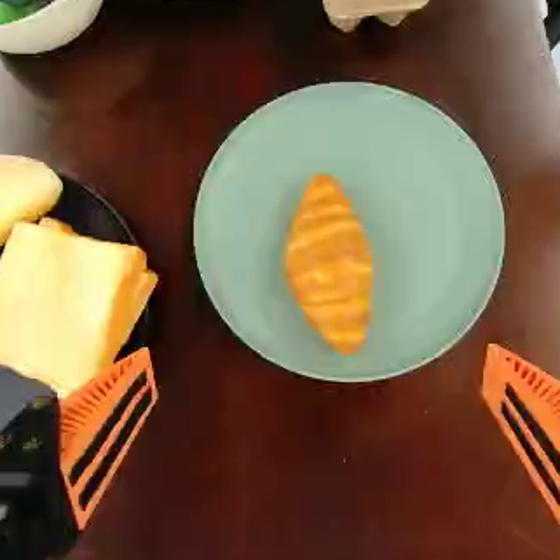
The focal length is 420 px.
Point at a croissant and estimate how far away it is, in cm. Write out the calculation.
Pixel: (327, 257)
Edge pixels: (313, 179), (342, 353)
Span in pixels = sqrt((342 - 313)^2 + (353 - 179)^2) = 176 px
Physical span: about 13.9 cm
Distance from the camera = focal length * physical span / span in pixels = 420 * 13.9 / 176 = 33.2 cm
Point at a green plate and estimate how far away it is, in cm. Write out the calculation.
Pixel: (416, 178)
Edge pixels: (194, 232), (503, 232)
Span in pixels = 503 - 194 = 309 px
Physical span: about 25.4 cm
Distance from the camera = focal length * physical span / span in pixels = 420 * 25.4 / 309 = 34.5 cm
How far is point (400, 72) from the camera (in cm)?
39.1
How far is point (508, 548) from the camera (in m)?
0.31
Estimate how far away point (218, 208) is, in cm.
35.2
